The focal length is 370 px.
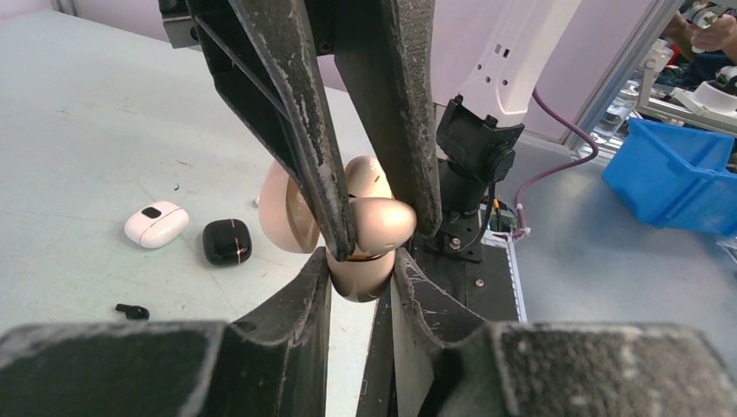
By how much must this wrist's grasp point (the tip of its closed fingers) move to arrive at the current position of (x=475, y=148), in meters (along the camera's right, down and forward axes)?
(0.115, -0.084, 0.254)

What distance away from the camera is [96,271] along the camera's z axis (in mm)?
331

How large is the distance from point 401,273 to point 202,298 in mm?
281

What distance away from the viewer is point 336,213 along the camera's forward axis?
88 millimetres

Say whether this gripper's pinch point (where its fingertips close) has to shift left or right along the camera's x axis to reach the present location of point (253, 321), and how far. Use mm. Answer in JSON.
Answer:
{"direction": "left", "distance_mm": 22}

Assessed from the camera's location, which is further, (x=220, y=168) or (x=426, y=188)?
(x=220, y=168)

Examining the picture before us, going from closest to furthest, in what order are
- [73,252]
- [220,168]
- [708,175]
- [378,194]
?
1. [378,194]
2. [73,252]
3. [220,168]
4. [708,175]

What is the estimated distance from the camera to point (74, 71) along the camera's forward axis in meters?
0.559

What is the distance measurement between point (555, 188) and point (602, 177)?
0.437 ft

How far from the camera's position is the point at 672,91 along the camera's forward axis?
3.663 ft

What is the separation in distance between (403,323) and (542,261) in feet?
1.451

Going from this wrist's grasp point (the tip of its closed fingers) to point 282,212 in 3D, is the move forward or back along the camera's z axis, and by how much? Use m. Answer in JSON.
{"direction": "back", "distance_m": 0.039}

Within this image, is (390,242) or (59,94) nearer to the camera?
(390,242)

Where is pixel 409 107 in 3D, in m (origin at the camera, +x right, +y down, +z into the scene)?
(0.009, -0.024, 0.088)

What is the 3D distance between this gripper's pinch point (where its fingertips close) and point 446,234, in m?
0.311

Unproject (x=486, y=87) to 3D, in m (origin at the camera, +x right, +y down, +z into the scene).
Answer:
(0.117, -0.125, 0.380)

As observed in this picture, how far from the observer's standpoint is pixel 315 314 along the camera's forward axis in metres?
0.085

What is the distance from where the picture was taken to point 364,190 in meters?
0.123

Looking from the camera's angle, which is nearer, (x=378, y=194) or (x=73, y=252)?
(x=378, y=194)

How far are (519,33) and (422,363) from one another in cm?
36.1

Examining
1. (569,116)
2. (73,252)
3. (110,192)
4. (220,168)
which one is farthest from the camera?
(569,116)

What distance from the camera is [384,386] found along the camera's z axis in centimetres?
31.7

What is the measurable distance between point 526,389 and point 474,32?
0.722 metres

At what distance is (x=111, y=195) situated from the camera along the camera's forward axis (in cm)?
39.9

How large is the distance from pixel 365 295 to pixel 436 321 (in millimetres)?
44

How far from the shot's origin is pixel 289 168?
0.106 m

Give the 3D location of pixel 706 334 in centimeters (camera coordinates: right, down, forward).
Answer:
(40.1, 14.9, 44.3)
